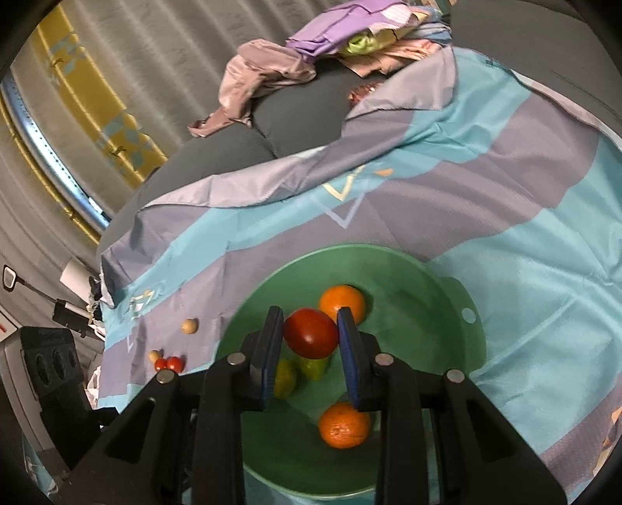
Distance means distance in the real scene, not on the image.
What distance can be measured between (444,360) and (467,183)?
0.250 metres

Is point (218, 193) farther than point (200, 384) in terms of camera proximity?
Yes

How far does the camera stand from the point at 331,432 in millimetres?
147

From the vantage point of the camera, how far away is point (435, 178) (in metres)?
0.311

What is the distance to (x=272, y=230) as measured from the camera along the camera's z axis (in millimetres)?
393

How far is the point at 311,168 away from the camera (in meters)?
0.413

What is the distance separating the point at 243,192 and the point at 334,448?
1.599 ft

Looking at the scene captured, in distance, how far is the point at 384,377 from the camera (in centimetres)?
6.9

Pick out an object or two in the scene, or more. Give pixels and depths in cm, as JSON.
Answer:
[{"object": "bowl", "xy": [439, 283], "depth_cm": 14.4}, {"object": "red tomatoes", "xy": [168, 363], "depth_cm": 30.4}]

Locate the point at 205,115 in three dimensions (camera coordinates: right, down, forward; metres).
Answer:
(-0.444, -0.581, 0.801)

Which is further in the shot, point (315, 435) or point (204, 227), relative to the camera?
point (204, 227)

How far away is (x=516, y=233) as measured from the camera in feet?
0.665

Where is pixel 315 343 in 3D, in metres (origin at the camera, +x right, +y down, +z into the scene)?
(0.002, 0.042, 0.108)

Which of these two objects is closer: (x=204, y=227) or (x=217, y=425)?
(x=217, y=425)

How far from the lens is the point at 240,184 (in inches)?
19.48

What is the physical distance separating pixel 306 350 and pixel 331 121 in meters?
0.506

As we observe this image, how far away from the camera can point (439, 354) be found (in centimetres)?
16.2

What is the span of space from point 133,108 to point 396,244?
1.133 meters
